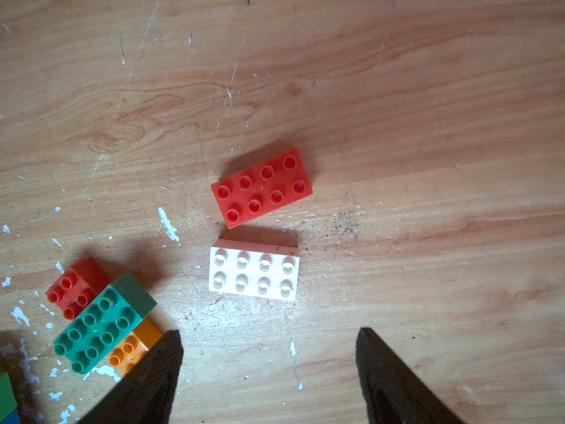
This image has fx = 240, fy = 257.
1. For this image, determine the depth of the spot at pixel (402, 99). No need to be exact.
about 17 cm
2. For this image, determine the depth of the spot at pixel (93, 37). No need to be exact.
about 16 cm
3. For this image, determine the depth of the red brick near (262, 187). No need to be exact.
about 16 cm
